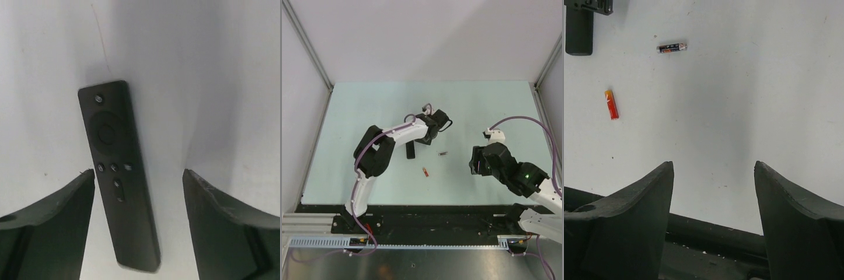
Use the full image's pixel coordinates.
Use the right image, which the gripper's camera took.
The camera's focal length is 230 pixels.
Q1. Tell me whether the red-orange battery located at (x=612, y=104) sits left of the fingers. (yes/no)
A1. yes

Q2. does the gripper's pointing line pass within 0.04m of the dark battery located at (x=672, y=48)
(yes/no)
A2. no

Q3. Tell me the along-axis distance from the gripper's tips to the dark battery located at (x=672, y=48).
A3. 0.214m

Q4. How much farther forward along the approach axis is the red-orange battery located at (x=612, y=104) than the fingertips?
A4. 0.171m

